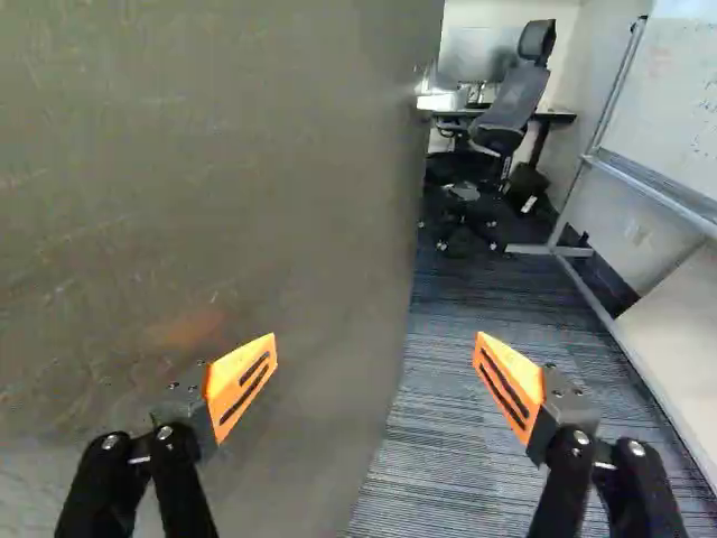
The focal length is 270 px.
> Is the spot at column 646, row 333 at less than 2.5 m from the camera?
yes
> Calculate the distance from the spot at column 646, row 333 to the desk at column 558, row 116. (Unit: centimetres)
approx. 175.0 cm
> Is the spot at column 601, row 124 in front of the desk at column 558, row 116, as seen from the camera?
yes
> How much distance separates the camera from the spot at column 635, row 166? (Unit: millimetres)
approx. 1074 mm
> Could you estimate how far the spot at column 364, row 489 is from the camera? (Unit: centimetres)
approx. 81.3 cm
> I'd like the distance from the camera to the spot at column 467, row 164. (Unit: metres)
approx. 1.676 m
